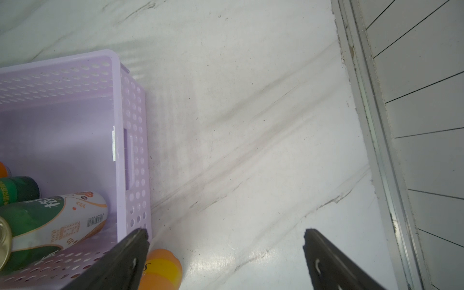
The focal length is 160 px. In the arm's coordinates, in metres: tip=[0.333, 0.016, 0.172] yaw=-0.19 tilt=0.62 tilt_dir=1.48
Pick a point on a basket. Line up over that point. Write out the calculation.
Basket: pixel (73, 118)
Spot straight below the gripper: (233, 197)
Offset right in the image ≈ -0.276 m
Offset up in the image ≈ 0.118 m
Image right, in the arm's axes = (cos(yaw), sin(yaw)) = (cos(-0.19), sin(-0.19)) = (0.982, -0.189)
Image up, in the arm's axes = (-sin(yaw), cos(yaw)) = (0.189, 0.982)
Move = offset right · image right + offset up · image up = -0.276 · (0.982, -0.189) + 0.118 · (0.189, 0.982) = (-0.249, 0.168) m
Goal = tip + move = (0.333, 0.016) + (-0.249, 0.168) = (0.084, 0.184) m
Distance to move = √((-0.249)² + 0.168²) = 0.300 m
Lined up before the move (within 0.02 m)? 0.300 ≥ 0.02, so no
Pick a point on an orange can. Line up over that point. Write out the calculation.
Orange can: pixel (162, 274)
Spot straight below the gripper: (233, 197)
Offset right in the image ≈ -0.087 m
Offset up in the image ≈ -0.083 m
Image right, in the arm's axes = (cos(yaw), sin(yaw)) = (cos(-0.19), sin(-0.19)) = (0.982, -0.189)
Image up, in the arm's axes = (-sin(yaw), cos(yaw)) = (0.189, 0.982)
Move = offset right · image right + offset up · image up = -0.087 · (0.982, -0.189) + (-0.083) · (0.189, 0.982) = (-0.101, -0.065) m
Goal = tip + move = (0.333, 0.016) + (-0.101, -0.065) = (0.232, -0.049) m
Distance to move = √((-0.101)² + (-0.065)²) = 0.120 m
Lined up before the move (within 0.02 m)? 0.120 ≥ 0.02, so no
